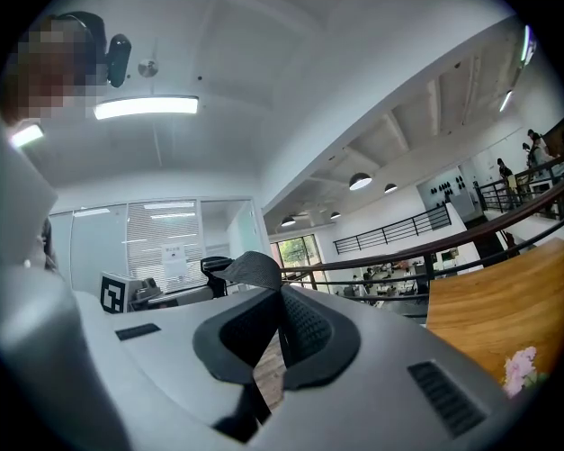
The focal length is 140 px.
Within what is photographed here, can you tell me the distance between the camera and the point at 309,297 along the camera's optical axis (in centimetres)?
8.4

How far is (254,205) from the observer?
2.372m

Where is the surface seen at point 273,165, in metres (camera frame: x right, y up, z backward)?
(-0.127, 0.940, -2.007)

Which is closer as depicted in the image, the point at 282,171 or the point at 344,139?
the point at 344,139

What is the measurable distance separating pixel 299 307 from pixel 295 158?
1772mm

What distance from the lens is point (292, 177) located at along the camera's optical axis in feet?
5.523

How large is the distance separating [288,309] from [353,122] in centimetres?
137.5

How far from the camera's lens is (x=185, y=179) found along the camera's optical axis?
1.970m

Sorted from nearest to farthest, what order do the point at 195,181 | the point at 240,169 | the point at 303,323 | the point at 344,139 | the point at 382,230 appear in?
the point at 303,323
the point at 344,139
the point at 195,181
the point at 240,169
the point at 382,230

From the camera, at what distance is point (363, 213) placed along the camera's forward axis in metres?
5.270

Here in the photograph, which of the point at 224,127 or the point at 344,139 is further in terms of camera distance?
the point at 224,127

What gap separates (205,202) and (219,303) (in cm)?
239.4

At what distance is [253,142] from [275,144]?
2.523 ft

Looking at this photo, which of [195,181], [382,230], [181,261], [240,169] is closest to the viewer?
[181,261]

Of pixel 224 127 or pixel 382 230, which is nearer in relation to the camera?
pixel 224 127

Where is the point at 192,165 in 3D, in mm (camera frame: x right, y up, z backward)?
(-1626, 1089, -2095)

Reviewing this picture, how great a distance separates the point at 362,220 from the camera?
210.11 inches

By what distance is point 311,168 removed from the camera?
59.77 inches

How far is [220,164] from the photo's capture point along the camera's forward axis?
7.786 ft

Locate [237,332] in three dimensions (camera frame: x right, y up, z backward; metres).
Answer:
(-0.024, -0.059, -0.063)

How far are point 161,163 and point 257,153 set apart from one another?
1780 mm

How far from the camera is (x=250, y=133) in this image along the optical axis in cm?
218.4

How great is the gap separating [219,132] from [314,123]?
66.19 inches
